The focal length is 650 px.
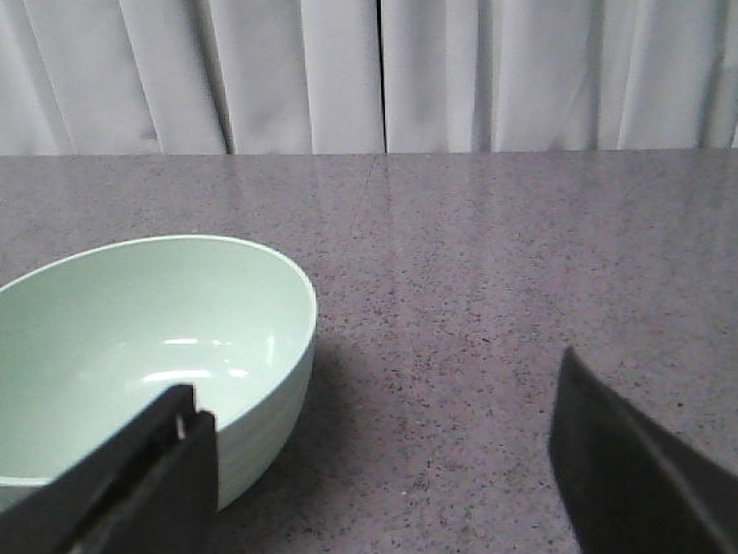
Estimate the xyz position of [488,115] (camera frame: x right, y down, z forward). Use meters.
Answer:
(0.140, -0.190, 0.765)

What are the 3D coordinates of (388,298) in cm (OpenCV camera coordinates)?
(1.5, 1.7, 52.4)

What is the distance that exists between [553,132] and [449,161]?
123 mm

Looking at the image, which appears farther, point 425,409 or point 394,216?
point 394,216

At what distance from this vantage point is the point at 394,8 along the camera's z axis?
693mm

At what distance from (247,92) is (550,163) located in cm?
36.3

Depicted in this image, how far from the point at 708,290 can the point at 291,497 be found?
0.35 metres

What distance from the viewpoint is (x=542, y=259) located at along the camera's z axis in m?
0.56

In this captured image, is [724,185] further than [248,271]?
Yes

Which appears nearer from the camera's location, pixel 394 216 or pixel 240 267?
pixel 240 267

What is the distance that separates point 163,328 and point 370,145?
1.394 ft

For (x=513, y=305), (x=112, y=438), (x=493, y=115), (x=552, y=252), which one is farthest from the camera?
(x=493, y=115)

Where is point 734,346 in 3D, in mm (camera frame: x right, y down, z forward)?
(247, 47, 450)

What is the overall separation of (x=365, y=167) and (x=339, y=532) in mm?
486

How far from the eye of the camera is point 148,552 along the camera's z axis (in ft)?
0.29

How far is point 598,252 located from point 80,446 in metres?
0.42

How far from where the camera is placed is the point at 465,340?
1.553 feet

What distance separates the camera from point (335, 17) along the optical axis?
0.71 m

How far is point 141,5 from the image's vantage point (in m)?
0.72

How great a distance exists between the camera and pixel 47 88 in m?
0.80

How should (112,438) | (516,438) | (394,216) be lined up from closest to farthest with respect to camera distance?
(112,438) < (516,438) < (394,216)

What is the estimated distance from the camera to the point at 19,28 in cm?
75.3

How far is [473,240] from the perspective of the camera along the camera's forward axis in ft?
1.96
